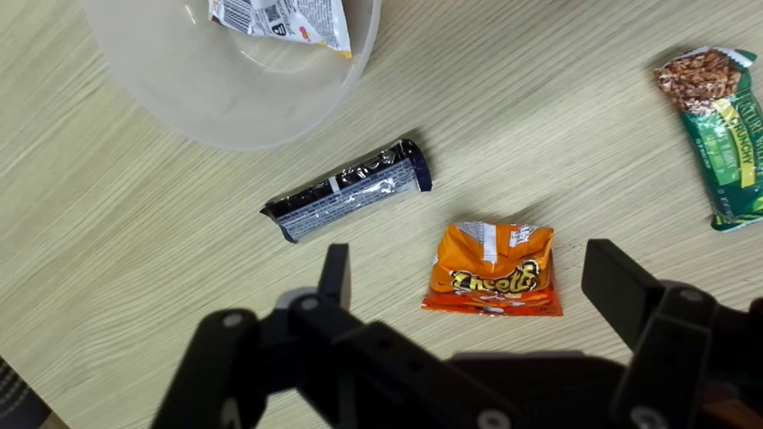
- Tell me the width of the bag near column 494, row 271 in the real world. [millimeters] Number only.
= 93
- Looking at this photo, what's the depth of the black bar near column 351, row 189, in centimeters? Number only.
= 36.3
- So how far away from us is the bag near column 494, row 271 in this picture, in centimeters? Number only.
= 33.7
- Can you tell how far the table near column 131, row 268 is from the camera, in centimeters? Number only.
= 47.6
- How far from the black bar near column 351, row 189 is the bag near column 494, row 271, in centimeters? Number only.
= 13.3
